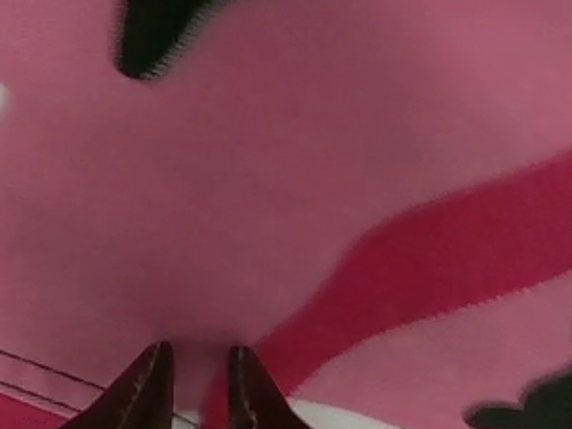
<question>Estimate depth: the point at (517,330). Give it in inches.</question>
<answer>5.8 in</answer>
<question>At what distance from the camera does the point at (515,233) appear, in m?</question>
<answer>0.136 m</answer>
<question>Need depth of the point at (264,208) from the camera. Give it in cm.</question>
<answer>12.9 cm</answer>
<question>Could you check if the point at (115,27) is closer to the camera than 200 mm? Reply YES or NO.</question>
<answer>YES</answer>
